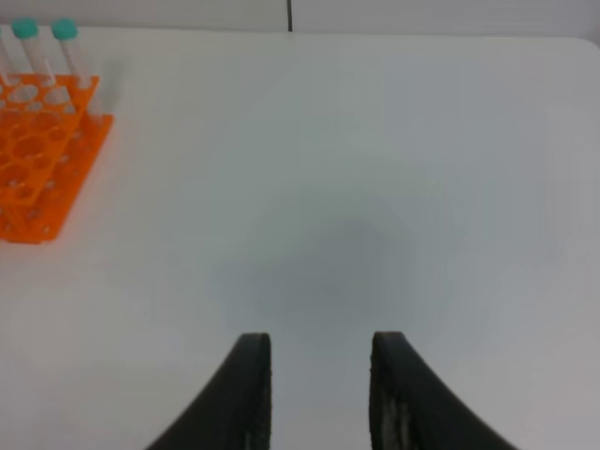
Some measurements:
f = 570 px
Q1. In terms of distance to the camera, which is greater: the point at <375, 428> or the point at <558, 92>?
A1. The point at <558, 92> is the farther one.

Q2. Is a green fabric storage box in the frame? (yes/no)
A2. No

Q3. please estimate depth for the point at <190, 289>
Round it.
A3. The camera is 42 cm from the point at <190, 289>.

